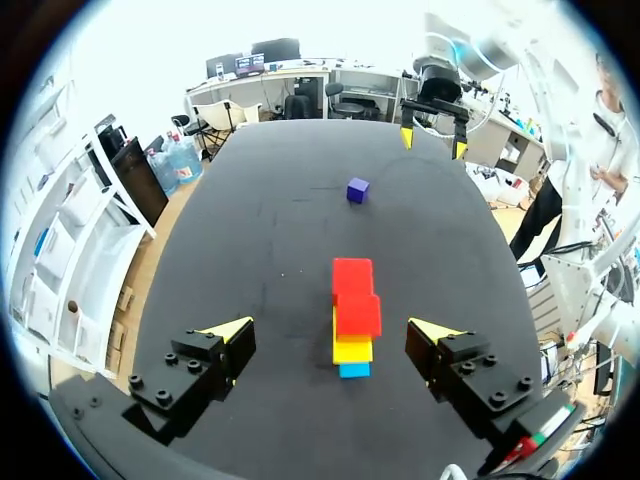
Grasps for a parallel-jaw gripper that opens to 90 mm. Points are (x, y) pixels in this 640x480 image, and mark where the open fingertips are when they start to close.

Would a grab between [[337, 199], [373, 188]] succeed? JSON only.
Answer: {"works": true}

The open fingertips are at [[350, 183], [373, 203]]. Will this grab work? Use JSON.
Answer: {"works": true}

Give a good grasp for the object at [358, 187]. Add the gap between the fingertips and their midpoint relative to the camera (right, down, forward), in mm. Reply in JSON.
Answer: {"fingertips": [[344, 189], [370, 200]], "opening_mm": 54, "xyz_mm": [50, -91, 374]}

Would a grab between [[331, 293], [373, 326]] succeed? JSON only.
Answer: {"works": false, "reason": "too_narrow"}

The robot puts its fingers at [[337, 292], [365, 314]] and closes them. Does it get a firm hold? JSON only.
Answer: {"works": false, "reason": "too_narrow"}

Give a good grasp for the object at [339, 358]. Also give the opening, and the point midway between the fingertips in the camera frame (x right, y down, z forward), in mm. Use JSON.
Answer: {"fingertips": [[319, 318], [383, 315]], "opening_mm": 54, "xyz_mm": [19, 60, 167]}

